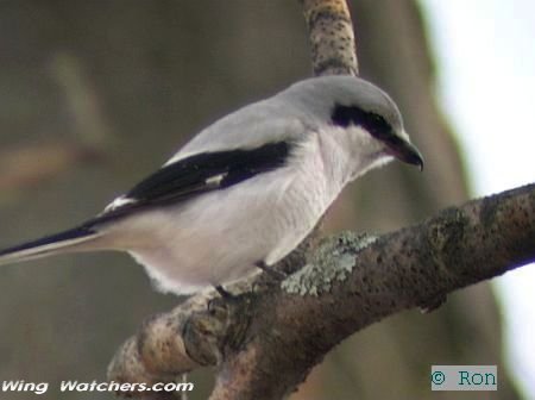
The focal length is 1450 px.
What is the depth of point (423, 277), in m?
0.592
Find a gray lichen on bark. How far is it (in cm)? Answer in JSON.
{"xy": [327, 264], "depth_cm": 62.3}
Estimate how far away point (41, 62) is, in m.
0.913
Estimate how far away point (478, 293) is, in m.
0.887
